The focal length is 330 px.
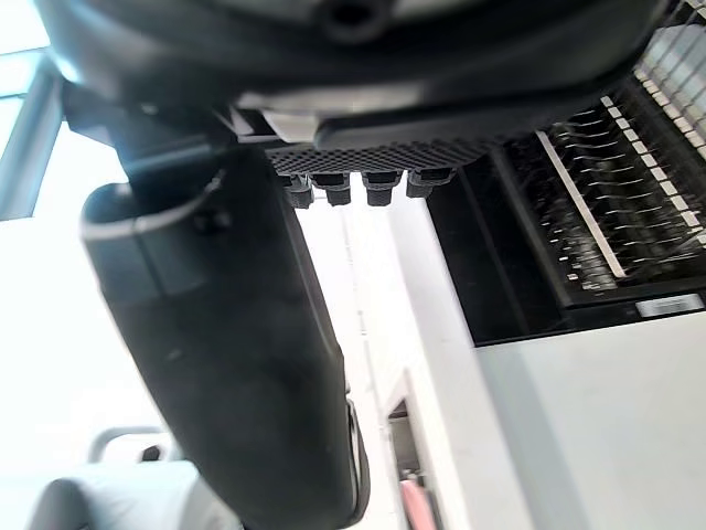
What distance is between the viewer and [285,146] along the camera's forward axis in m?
0.071

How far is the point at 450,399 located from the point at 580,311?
15.4 cm

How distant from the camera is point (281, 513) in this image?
74 millimetres

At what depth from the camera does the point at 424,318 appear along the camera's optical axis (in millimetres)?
246

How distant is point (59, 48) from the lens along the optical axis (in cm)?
4.4

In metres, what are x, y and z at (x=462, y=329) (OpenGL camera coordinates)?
(0.077, -0.045, -0.247)

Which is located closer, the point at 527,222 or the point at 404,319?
the point at 404,319

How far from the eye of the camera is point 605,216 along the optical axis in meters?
0.362

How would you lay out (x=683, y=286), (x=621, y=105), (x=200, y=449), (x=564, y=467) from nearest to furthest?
(x=200, y=449) → (x=564, y=467) → (x=683, y=286) → (x=621, y=105)

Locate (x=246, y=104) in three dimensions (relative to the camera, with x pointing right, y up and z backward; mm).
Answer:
(-16, 24, -49)

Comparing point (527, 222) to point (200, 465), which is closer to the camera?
point (200, 465)

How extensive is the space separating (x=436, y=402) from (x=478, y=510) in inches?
2.45

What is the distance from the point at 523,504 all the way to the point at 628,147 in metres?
0.406

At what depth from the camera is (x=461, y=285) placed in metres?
0.291

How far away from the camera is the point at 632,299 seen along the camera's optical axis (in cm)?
29.7

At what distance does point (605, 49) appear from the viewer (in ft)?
0.150

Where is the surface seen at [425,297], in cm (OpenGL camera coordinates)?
(5.1, -2.1, -25.4)

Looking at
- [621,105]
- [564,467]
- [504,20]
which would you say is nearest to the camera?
[504,20]

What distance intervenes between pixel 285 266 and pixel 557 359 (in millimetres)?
281

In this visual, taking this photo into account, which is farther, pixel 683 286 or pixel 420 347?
pixel 683 286

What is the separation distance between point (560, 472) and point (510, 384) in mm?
62

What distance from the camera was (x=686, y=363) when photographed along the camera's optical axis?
0.878 feet

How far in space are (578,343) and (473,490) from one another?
0.151 metres
